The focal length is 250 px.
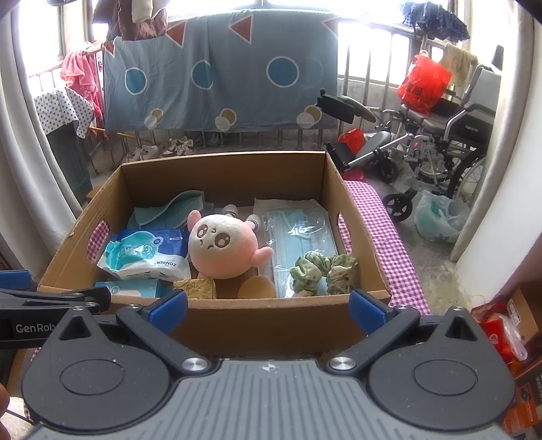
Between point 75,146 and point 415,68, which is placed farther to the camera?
point 75,146

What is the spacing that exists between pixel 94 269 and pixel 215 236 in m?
0.19

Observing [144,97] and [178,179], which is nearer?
[178,179]

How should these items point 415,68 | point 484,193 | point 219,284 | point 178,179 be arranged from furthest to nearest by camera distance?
1. point 415,68
2. point 484,193
3. point 178,179
4. point 219,284

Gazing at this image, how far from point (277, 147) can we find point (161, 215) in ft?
4.77

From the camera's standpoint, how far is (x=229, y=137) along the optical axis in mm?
1702

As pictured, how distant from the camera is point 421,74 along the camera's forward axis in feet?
2.87

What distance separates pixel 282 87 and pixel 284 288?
1.46 metres

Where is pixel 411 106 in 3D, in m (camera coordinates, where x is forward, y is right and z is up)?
(0.987, 0.691, 0.611)

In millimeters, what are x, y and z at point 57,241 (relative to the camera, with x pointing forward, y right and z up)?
(842, -955, -45)

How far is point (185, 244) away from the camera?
342 mm

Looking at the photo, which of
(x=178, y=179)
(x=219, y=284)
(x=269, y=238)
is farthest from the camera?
(x=178, y=179)

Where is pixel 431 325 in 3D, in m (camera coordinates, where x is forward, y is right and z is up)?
(0.078, 0.062, -0.036)

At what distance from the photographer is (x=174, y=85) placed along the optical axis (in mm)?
1402

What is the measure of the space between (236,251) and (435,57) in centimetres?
187.2

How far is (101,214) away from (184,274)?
0.537 feet

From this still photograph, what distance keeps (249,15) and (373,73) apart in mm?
856

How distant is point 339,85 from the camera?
1391 millimetres

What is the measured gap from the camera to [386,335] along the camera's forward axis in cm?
7.3

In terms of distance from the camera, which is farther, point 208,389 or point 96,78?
point 96,78

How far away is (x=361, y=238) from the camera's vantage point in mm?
257

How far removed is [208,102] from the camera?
148.1 cm

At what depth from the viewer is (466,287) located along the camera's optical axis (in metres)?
0.80
